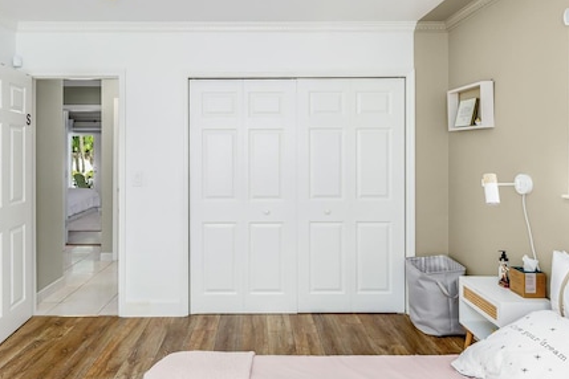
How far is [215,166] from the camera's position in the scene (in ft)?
11.5

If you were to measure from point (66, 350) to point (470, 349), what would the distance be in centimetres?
261

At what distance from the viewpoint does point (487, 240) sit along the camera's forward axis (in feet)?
10.1

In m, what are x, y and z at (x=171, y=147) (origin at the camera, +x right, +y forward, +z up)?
(-1.01, 3.39, 0.37)

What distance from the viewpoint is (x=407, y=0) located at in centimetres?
298

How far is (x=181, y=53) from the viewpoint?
335 centimetres

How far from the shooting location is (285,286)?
3631 mm

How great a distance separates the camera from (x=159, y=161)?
134 inches

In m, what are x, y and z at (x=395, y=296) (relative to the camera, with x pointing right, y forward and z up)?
(0.98, 3.71, -0.94)

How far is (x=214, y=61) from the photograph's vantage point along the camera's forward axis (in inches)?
133

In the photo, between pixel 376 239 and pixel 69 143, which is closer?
pixel 376 239

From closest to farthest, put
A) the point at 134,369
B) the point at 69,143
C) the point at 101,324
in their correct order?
the point at 134,369 → the point at 101,324 → the point at 69,143

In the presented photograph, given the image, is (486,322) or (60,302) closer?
(486,322)

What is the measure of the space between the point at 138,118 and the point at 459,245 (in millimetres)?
2957

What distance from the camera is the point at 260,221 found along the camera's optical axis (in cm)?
358

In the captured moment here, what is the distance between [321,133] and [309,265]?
3.94 ft

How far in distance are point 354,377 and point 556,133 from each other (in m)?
1.77

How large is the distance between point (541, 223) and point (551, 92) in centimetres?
76

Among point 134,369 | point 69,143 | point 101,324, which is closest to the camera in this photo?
point 134,369

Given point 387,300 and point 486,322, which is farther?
point 387,300

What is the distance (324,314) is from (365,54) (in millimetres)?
2341

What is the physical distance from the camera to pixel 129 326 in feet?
10.6

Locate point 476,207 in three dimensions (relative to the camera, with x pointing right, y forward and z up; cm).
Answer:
(147, 322, -13)
